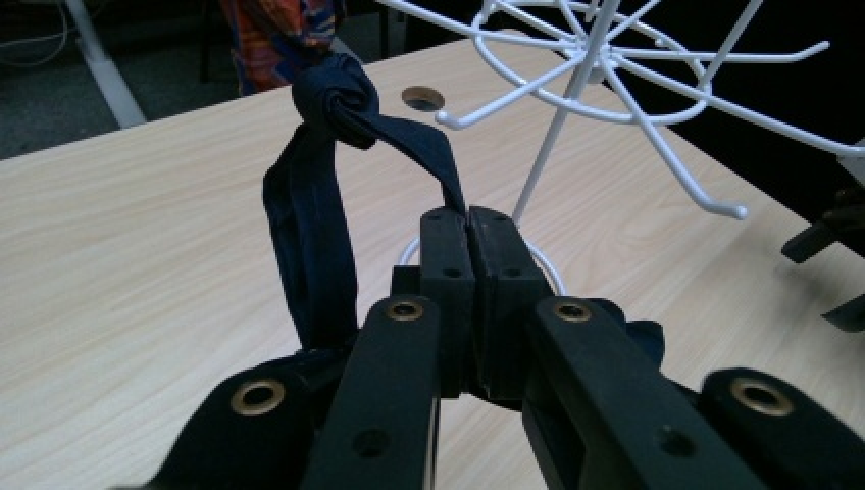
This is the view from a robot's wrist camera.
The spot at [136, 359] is 0.00 m above the table.
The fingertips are 0.20 m off the table.
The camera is 0.29 m above the table.
